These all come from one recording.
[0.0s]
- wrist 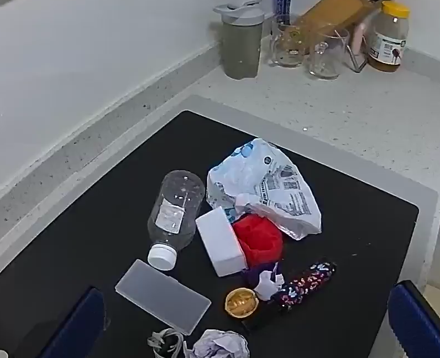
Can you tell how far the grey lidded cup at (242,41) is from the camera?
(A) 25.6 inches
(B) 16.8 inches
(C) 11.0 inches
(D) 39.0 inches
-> (A)
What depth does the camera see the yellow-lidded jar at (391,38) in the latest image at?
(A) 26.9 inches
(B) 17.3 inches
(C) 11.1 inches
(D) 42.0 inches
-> (A)
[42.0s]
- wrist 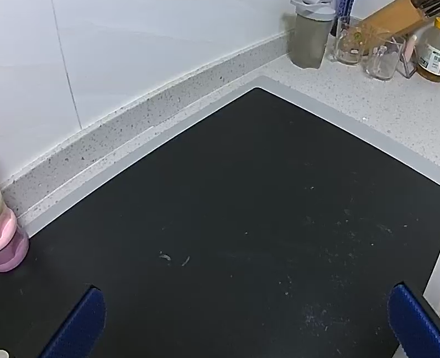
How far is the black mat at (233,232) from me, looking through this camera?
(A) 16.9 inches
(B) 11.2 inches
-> (A)
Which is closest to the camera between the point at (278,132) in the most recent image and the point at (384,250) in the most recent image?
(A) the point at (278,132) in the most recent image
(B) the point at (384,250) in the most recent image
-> (B)
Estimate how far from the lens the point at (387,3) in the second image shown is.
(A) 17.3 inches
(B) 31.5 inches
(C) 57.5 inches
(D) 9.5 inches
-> (B)
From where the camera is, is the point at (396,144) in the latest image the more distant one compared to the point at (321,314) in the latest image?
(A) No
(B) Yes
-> (B)
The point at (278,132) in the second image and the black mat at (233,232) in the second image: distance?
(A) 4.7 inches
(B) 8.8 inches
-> (B)
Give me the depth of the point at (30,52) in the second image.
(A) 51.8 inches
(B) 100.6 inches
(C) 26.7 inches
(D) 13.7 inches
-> (D)
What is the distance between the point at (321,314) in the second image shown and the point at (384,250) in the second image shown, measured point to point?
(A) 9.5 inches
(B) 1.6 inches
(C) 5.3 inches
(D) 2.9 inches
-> (C)
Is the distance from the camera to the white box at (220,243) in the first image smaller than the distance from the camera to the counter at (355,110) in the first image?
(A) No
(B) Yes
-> (B)
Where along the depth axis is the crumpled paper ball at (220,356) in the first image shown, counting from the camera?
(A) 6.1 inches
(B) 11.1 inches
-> (B)
